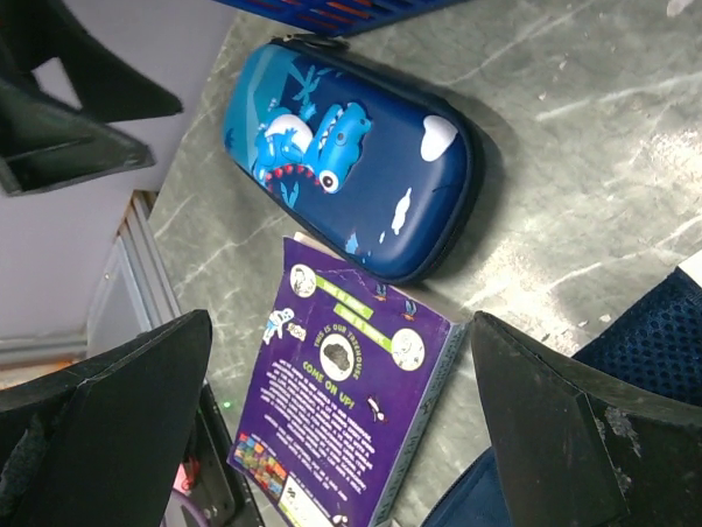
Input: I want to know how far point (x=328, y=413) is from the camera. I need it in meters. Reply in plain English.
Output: The distance between the lens and point (x=328, y=413) is 0.296 meters.
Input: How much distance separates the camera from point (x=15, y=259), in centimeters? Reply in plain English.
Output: Seen from the camera, point (x=15, y=259) lies at a depth of 56.3 centimeters.
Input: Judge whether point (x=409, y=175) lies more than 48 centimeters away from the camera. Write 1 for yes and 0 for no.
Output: 0
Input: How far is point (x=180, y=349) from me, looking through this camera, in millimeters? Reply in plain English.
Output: Relative to the camera, point (x=180, y=349) sits at a depth of 125 millimeters.
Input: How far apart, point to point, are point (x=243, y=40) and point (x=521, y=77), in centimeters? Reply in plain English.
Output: Going straight from point (x=243, y=40) to point (x=521, y=77) covers 28.4 centimeters.
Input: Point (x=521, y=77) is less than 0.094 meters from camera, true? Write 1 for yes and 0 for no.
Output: 0
